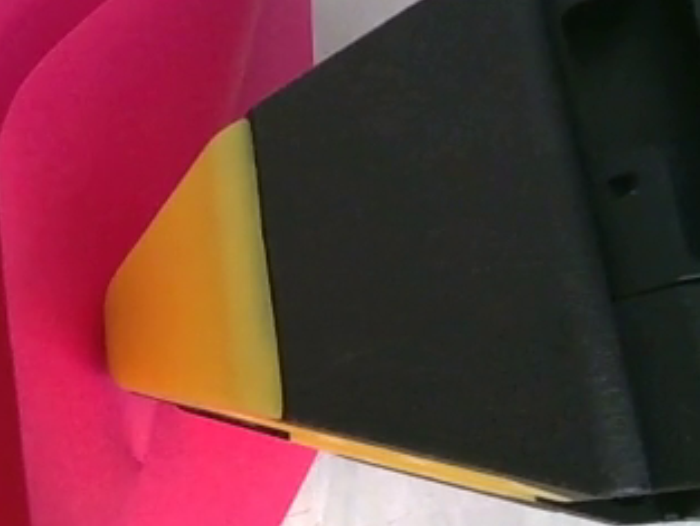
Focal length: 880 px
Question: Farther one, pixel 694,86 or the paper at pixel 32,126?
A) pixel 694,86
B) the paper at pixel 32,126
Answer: B)

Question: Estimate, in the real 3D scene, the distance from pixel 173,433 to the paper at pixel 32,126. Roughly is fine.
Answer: 5 centimeters.

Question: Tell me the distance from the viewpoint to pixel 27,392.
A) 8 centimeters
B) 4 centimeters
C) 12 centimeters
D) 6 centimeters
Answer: C)

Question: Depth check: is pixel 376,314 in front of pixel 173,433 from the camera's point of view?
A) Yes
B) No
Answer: A)

